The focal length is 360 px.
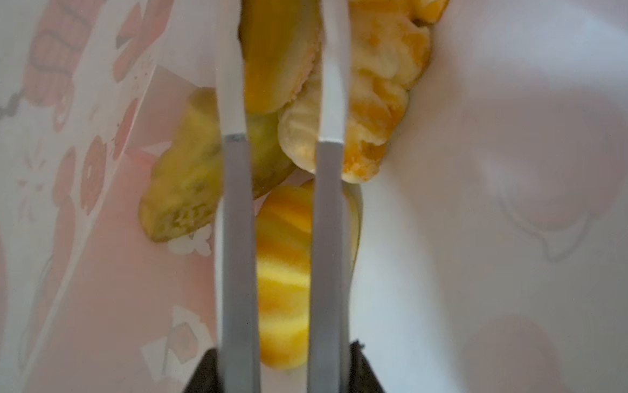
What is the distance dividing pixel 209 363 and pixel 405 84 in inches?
5.67

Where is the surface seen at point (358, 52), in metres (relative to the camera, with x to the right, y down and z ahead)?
(0.020, -0.064, 0.167)

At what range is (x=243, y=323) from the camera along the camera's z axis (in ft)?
0.283

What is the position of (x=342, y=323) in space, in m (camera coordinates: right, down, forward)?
(0.006, 0.028, 0.091)

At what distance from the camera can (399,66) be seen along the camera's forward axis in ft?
0.564

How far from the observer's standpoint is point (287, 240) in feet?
0.570

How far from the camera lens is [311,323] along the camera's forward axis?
8.9 centimetres

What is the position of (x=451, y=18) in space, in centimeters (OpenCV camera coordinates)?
(6.6, -8.2, 17.6)

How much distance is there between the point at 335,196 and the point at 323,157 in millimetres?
11

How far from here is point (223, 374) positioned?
0.084m

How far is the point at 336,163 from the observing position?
100mm

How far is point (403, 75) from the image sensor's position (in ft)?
0.573

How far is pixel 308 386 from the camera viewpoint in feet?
0.280

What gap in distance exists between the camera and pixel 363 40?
16.7 cm
